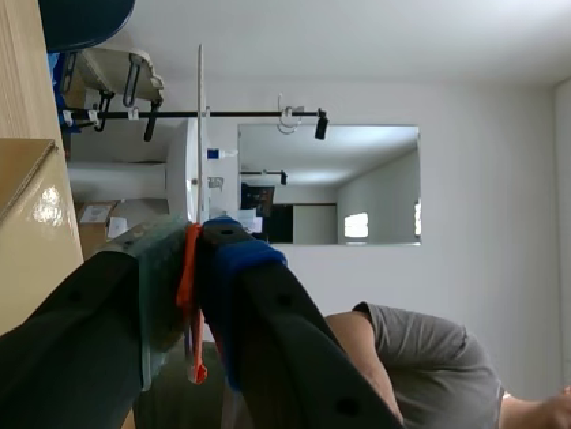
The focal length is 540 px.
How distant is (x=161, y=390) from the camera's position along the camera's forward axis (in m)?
1.006

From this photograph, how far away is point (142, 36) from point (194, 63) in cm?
33.3

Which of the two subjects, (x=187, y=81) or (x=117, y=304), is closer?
(x=117, y=304)

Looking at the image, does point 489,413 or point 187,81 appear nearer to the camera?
point 489,413

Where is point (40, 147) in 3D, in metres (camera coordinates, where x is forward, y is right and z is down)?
(0.208, -0.099, -0.027)

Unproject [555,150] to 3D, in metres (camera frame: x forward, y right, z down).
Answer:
(2.674, 1.305, -0.311)

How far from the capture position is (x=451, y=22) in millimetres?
2042

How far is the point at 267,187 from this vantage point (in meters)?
3.117

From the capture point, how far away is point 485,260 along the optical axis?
264.6cm

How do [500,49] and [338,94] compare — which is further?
[338,94]

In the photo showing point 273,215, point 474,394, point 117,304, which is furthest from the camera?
point 273,215

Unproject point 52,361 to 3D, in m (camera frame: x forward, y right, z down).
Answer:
(0.071, -0.032, 0.020)

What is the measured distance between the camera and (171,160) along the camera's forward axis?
92.63 inches

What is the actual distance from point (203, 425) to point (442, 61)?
1950 millimetres

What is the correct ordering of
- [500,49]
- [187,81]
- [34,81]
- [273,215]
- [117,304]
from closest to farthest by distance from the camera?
[117,304] → [34,81] → [500,49] → [187,81] → [273,215]

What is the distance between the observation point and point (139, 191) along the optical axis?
2491 millimetres

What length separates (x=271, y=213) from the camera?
3.118 metres

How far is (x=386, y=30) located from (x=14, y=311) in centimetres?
213.4

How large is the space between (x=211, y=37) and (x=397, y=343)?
1587mm

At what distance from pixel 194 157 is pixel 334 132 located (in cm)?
79.1

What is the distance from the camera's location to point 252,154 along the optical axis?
3072mm

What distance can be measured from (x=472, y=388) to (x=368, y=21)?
4.837 feet

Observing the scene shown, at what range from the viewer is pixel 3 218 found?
16.9 cm
